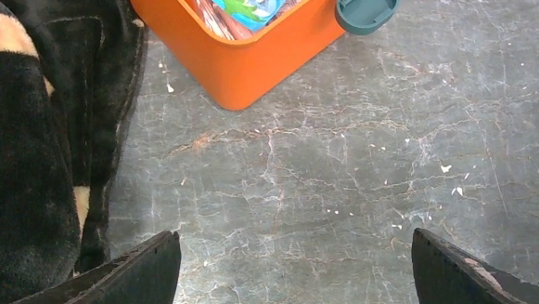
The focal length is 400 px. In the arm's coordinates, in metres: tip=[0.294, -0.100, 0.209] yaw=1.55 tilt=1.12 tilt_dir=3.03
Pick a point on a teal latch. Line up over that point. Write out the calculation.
Teal latch: at (367, 3)
Going straight down, the gripper lands at: (256, 266)
Offset right in the image ~ 0.067 m
Offset up in the image ~ 0.177 m
Image right, in the arm's axes = (cos(yaw), sin(yaw)) = (cos(1.55), sin(1.55)) = (0.021, 1.000)
Image up, in the arm's axes = (-sin(yaw), cos(yaw)) = (-1.000, 0.021)
Move = offset right * image right + offset up * image up = 0.067 * (0.021, 1.000) + 0.177 * (-1.000, 0.021) = (-0.176, 0.071) m
New position = tip + move = (0.294, -0.100) + (-0.176, 0.071) = (0.118, -0.029) m
Length of the move = sqrt((-0.176)**2 + 0.071**2) = 0.190 m
Already lined up (within 0.02 m)? 0.190 >= 0.02, so no
